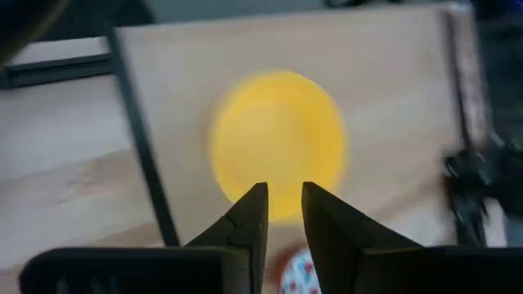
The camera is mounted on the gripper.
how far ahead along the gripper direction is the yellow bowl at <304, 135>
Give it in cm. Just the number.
11.6

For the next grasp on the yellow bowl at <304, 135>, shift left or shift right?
right

